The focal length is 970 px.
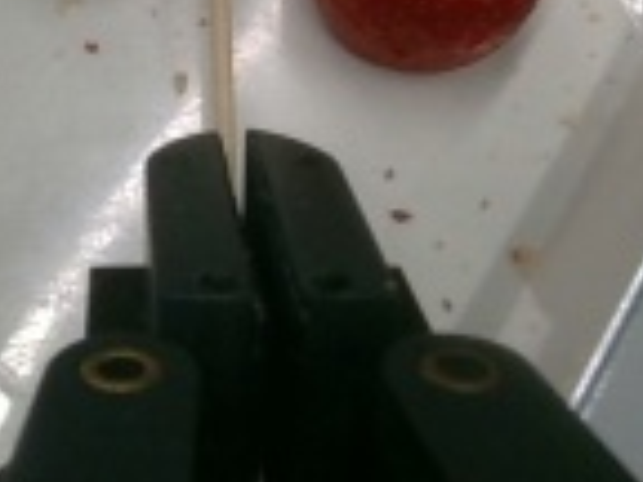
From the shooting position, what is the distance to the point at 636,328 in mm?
129

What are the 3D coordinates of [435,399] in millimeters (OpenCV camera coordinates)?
(7, 11, 69)

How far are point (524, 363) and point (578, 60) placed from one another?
7.4 cm

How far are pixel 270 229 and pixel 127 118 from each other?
0.143 feet

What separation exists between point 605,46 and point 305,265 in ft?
0.250

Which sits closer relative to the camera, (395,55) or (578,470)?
(578,470)

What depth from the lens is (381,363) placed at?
73 millimetres

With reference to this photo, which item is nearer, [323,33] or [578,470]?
[578,470]

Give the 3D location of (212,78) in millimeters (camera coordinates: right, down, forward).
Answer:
(-14, -21, 125)

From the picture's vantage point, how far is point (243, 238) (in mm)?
85

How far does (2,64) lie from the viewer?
120 millimetres

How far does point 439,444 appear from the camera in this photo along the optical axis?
0.214ft

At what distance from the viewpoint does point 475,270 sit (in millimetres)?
124

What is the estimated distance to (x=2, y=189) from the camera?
115 millimetres

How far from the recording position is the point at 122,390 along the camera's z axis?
6.7 cm

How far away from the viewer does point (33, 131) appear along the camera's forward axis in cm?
11.8

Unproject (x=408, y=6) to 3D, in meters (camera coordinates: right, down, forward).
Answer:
(0.010, -0.027, 0.115)

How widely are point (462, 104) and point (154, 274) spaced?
6.5 cm
